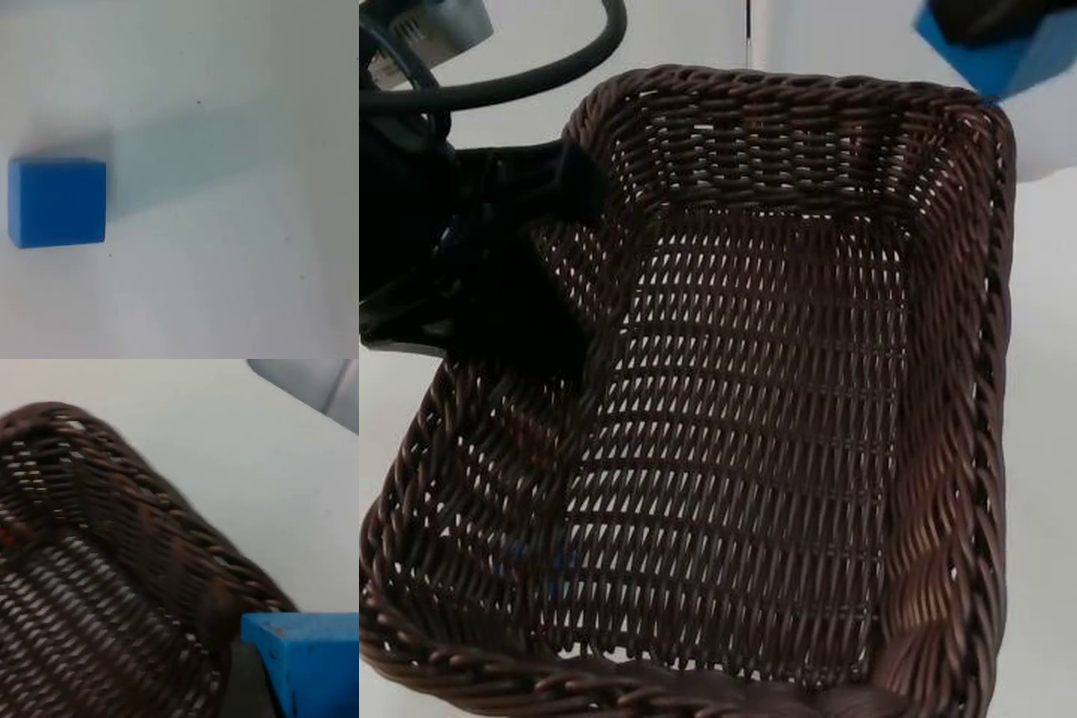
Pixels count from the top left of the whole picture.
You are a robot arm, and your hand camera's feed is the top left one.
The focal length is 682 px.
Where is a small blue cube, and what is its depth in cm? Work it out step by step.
Position in the image: (57, 204)
Endpoints: (57, 157), (57, 245)
Size in pixels = 245 - 157 = 88 px
Actual size ≈ 3.0 cm
Distance = focal length * actual size / size in pixels = 682 * 3.0 / 88 = 23.2 cm
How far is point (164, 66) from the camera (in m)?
0.278
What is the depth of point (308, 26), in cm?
30.7
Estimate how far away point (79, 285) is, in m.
0.262
